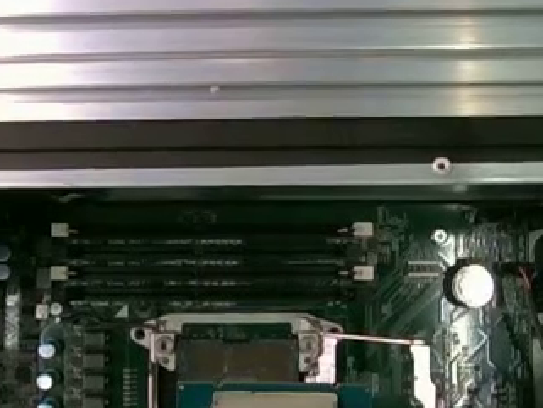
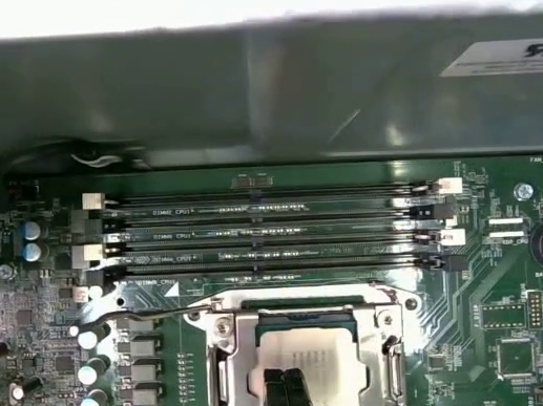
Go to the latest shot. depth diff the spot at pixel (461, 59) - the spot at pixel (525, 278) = -10.6 cm.
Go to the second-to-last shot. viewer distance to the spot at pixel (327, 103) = 35.8 cm.
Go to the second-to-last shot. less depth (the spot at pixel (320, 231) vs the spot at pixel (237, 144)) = The spot at pixel (237, 144).
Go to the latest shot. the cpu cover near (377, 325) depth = 17.4 cm.
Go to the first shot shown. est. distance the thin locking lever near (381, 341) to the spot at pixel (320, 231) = 6.0 cm.
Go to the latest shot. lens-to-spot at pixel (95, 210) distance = 16.6 cm.
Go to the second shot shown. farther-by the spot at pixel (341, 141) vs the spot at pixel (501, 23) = 8.5 cm.
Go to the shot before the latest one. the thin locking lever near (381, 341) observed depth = 32.3 cm.
